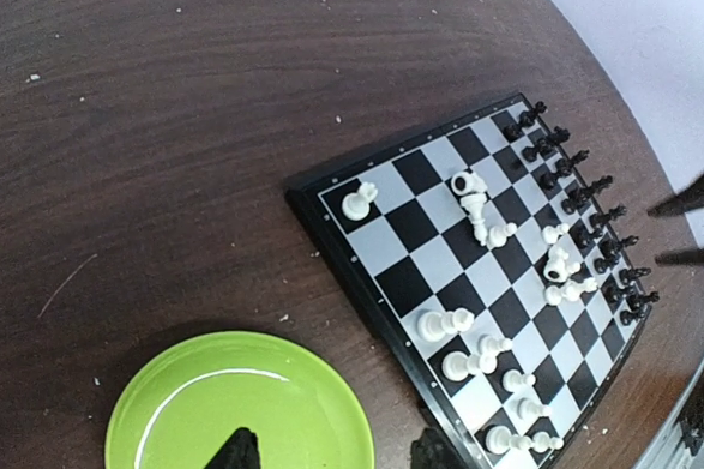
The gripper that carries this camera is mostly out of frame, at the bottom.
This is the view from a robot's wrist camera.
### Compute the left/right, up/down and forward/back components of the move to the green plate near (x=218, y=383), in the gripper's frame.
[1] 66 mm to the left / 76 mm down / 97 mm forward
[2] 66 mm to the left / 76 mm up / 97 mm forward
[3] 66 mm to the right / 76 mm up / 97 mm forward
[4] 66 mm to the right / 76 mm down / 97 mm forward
1

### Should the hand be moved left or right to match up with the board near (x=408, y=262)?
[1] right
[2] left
1

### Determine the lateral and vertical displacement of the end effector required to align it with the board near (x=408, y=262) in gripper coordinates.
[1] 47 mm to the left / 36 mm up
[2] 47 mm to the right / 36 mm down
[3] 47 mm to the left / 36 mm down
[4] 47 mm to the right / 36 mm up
2

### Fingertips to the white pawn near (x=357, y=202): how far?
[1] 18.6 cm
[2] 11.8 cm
1

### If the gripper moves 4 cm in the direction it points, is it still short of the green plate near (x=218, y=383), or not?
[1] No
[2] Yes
2

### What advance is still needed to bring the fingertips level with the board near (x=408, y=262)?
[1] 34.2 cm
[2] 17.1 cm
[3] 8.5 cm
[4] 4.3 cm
2

